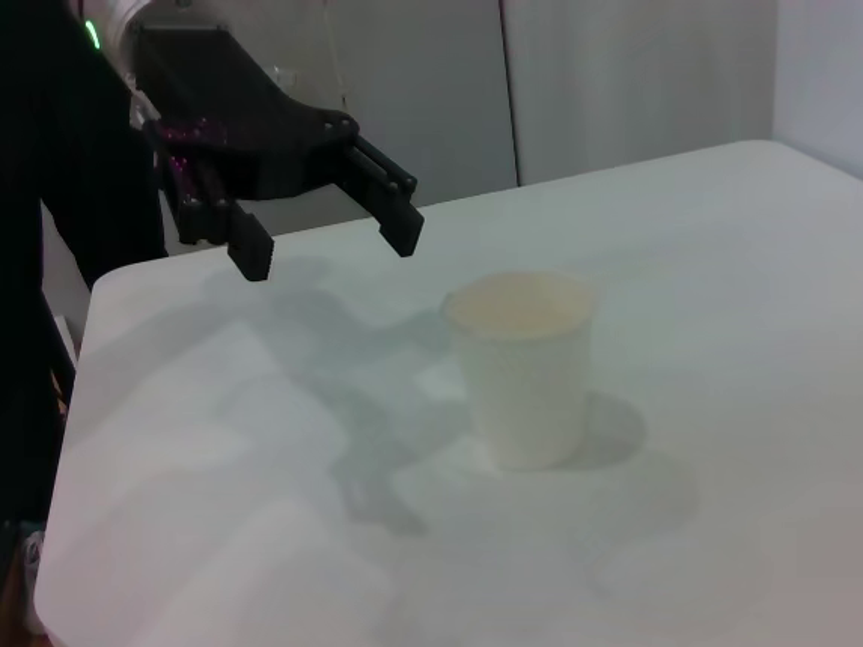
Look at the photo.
Q: Width of the cup please. Tell me briefly.
A: 0.062 meters, roughly.
Q: Tell me the actual length of the cup. Tell me briefly.
A: Best guess, 0.100 meters.
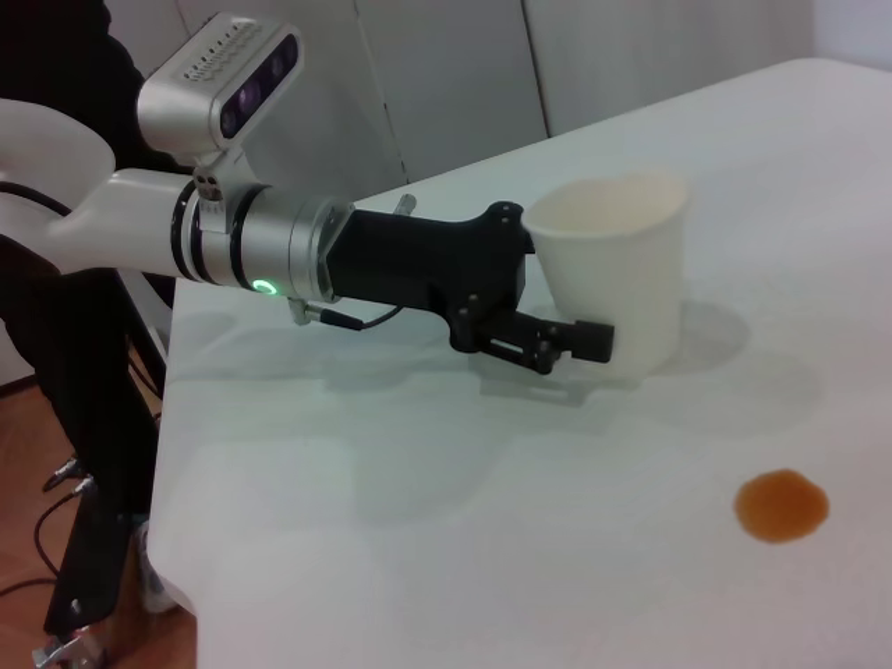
Q: Width of the stain please. Tell me briefly.
A: 0.033 meters, roughly.
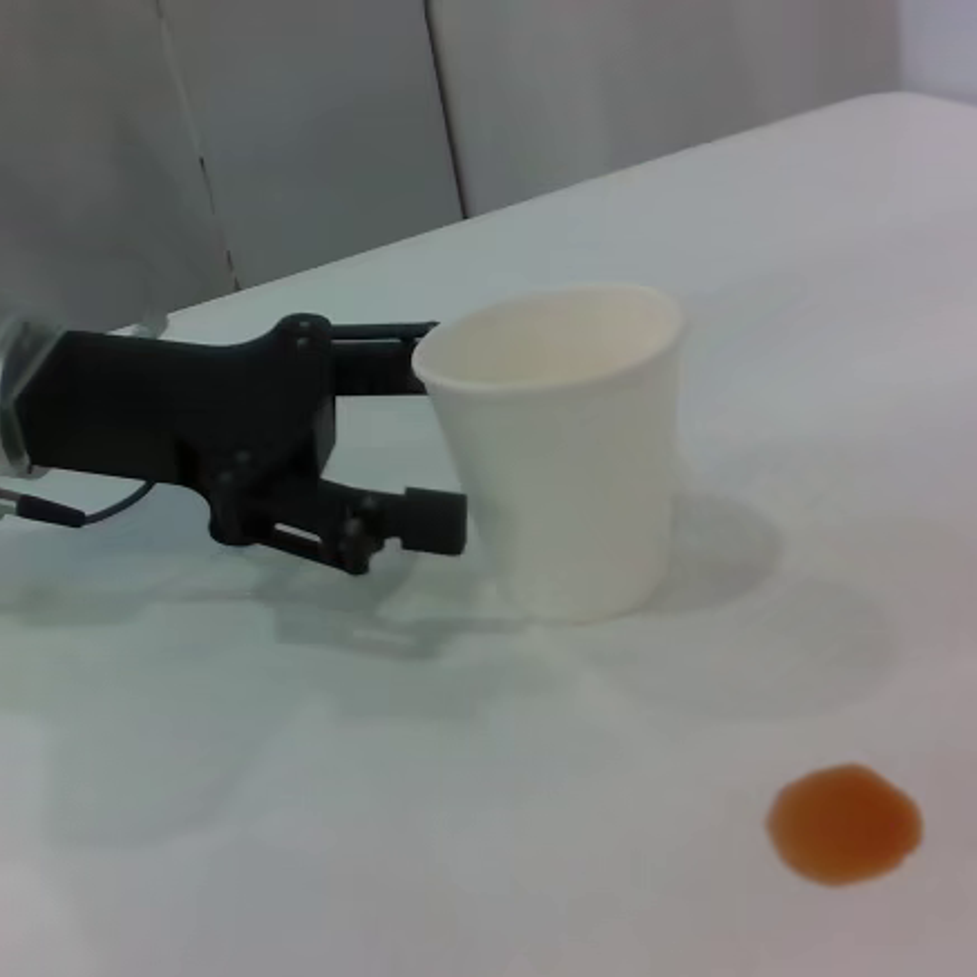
Q: Width of the white paper cup please. Tell me briefly.
A: 0.063 meters, roughly.
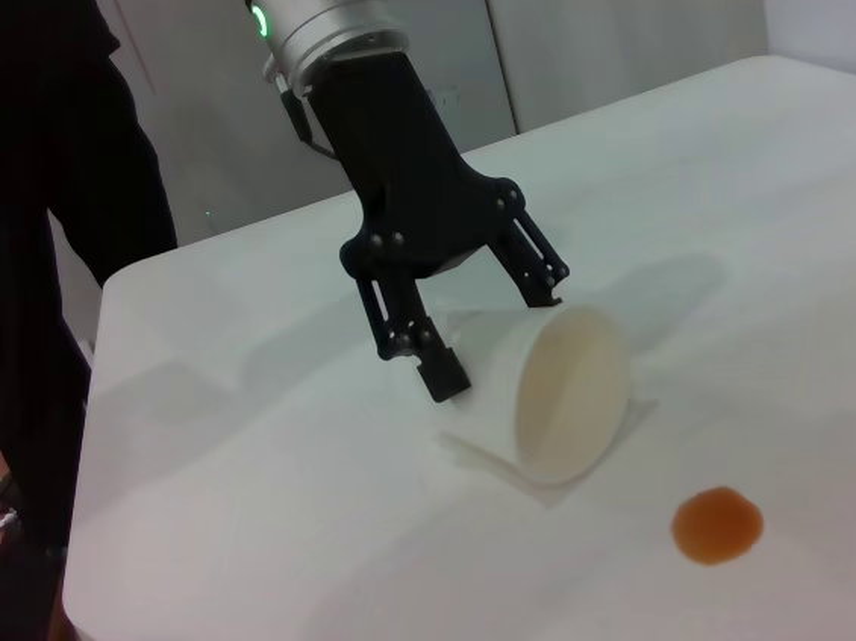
Q: Width of the small round orange-brown stain please. Tell me briefly.
A: 0.034 meters, roughly.
